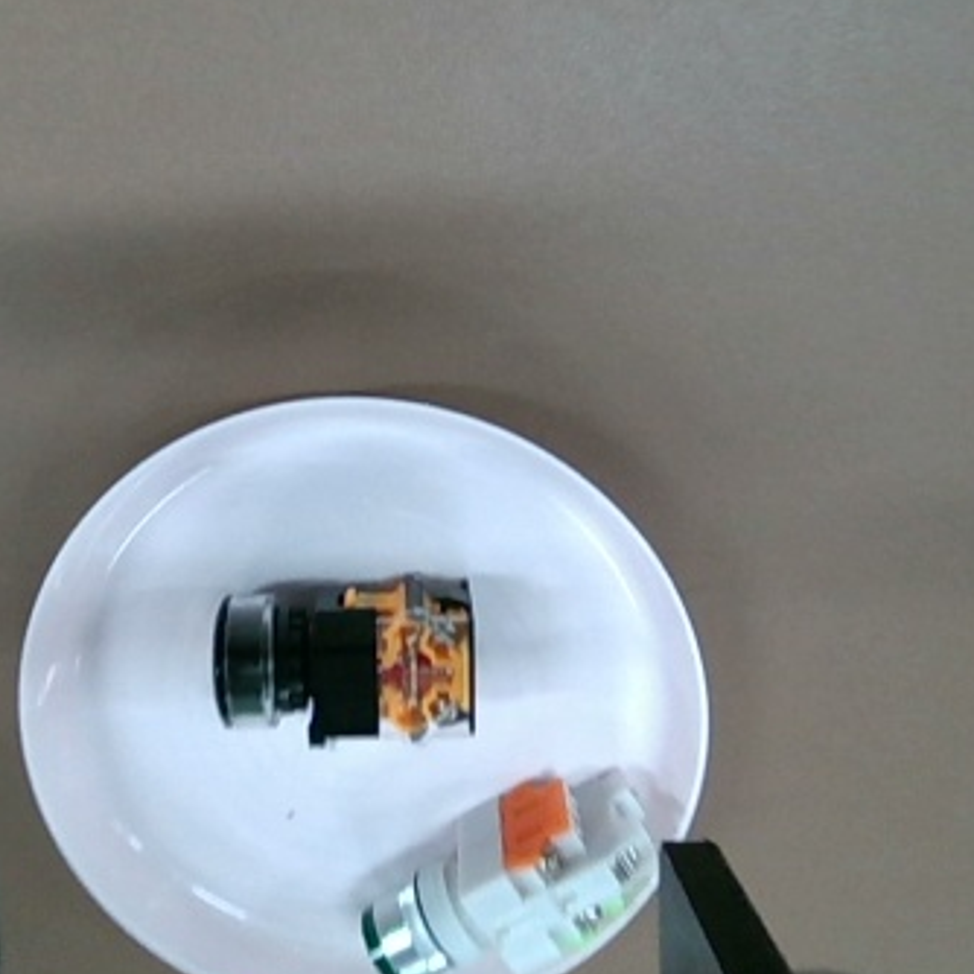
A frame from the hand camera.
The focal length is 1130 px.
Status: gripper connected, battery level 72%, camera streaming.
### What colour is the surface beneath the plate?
Greyish brown

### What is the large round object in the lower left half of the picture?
A plate

### How far ahead along the tool axis is the switch located at <351, 660> from the TCP (centimeters)? Use a full sentence.
The remaining forward travel before the fingers are even with the switch located at <351, 660> is 11.9 cm.

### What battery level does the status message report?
The battery level is reported as 72%.

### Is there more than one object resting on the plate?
Yes, there are two objects on it.

